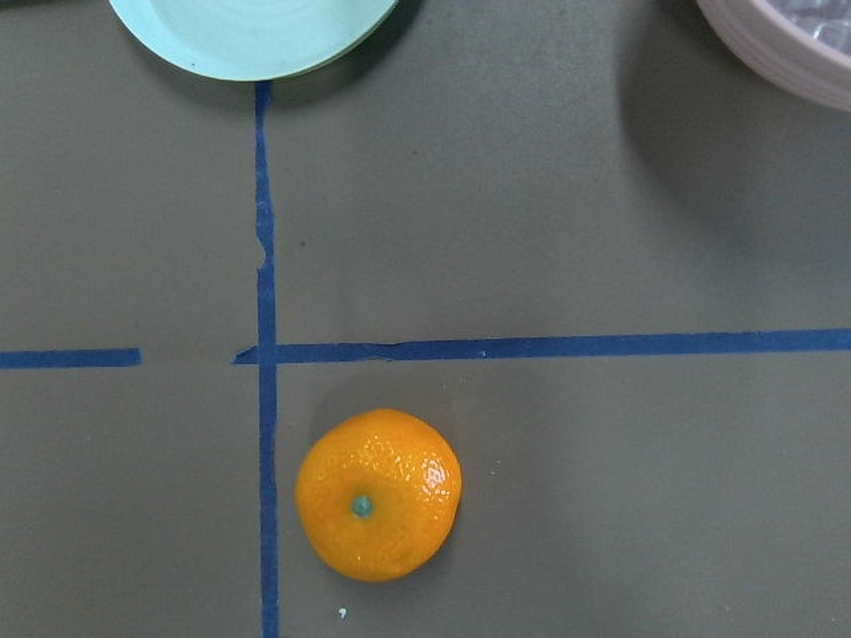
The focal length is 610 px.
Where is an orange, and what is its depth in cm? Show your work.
Location: (379, 479)
Endpoints: (310, 541), (450, 448)
Span in pixels = √((450 − 310)² + (541 − 448)²) = 168 px
Physical span ≈ 7.4 cm
Depth = focal length × physical span / span in pixels = 610 × 7.4 / 168 = 26.9 cm
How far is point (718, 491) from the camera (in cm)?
29.2
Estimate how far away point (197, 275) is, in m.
0.33
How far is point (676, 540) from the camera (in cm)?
29.4
